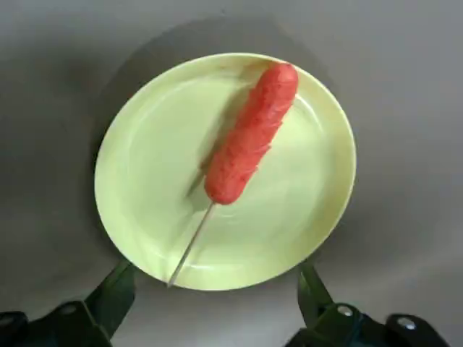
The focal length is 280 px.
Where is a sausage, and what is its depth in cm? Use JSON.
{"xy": [253, 134], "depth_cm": 16.7}
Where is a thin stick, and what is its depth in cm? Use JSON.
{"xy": [191, 243], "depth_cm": 21.8}
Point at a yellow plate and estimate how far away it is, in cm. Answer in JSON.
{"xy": [151, 174], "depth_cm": 19.3}
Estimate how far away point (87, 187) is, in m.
0.192
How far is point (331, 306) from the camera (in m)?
0.100
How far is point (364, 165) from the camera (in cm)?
23.0
